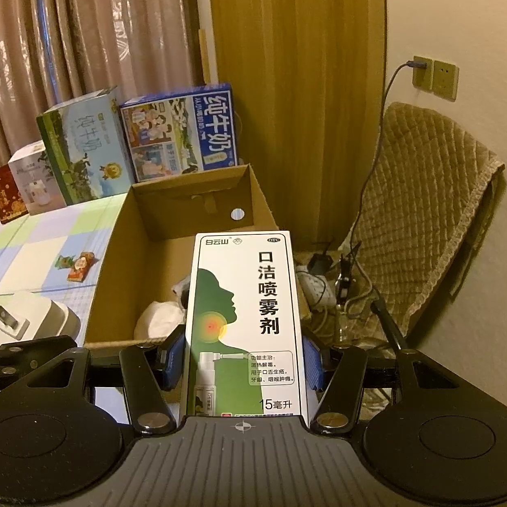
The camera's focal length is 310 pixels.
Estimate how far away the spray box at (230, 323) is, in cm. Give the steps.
Actual size ≈ 4.9 cm
Edge pixels: (186, 322), (300, 325)
Size in pixels = √((300 − 186)² + (325 − 322)²) = 114 px
Distance = focal length × actual size ÷ size in pixels = 310 × 4.9 ÷ 114 = 13.3 cm
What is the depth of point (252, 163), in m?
0.86
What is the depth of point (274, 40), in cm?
63.5
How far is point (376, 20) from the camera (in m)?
0.60
